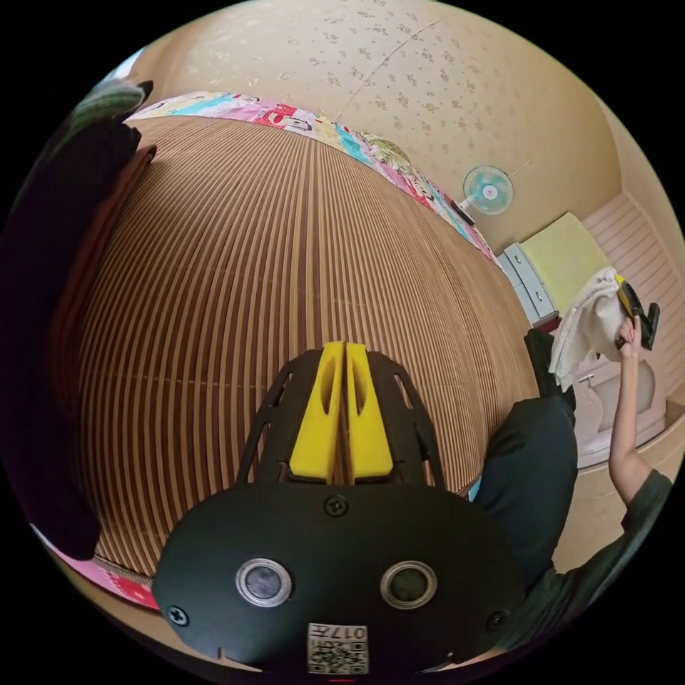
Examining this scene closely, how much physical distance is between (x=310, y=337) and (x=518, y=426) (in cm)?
33.1

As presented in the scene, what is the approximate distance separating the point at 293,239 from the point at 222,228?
7.9cm

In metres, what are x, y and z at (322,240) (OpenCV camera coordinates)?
(-0.029, -0.134, 0.227)

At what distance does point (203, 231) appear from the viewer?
0.481ft

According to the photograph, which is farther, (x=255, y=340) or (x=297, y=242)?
(x=297, y=242)

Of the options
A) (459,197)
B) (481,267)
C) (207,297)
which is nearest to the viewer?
(207,297)

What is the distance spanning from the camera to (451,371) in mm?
268

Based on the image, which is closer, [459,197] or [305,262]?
[305,262]

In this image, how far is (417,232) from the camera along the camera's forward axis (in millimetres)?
420

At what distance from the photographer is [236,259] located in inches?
6.16

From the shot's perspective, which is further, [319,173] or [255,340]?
[319,173]

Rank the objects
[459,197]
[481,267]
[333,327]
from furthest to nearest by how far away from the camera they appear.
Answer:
[459,197]
[481,267]
[333,327]

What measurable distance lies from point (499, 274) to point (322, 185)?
115.5cm

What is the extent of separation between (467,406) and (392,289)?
20.7cm

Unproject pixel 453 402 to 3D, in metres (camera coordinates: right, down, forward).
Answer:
(0.147, 0.073, 0.246)

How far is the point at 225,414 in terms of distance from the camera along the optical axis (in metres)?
0.113

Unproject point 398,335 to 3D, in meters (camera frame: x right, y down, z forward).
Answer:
(0.061, -0.015, 0.230)

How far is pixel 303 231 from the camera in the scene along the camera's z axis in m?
0.215

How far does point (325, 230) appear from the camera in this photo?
0.784ft

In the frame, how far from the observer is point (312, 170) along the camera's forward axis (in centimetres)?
30.3

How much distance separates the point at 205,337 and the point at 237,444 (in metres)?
0.078

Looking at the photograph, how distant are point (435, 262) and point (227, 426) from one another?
1.539 feet

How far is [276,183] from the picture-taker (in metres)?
0.228
